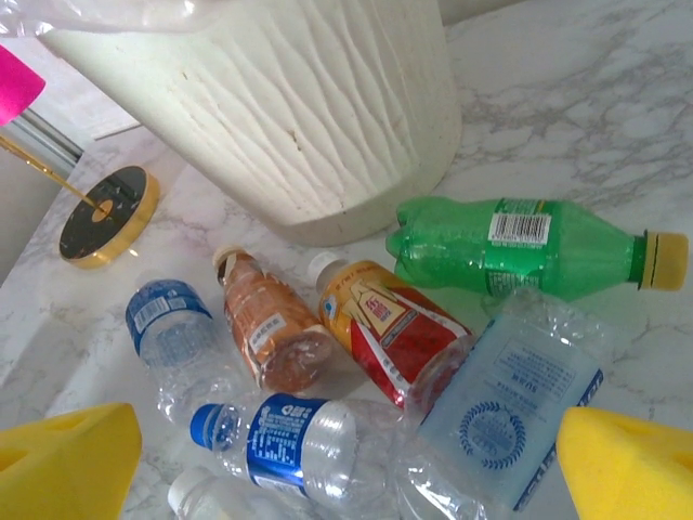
### Tallying items from right to left across the image, does the green bottle at [496, 246] get tallied before the blue printed label at [283, 419]?
A: yes
B: no
A

### From the camera's view, to sweep the green bottle at [496, 246] away from the gripper, do you sweep to the right?
A: yes
B: no
A

### If a horizontal line swept up the image from its bottom edge, which would it touch first, the green bottle at [496, 246] or the blue printed label at [283, 419]?
A: the blue printed label
B: the green bottle
A

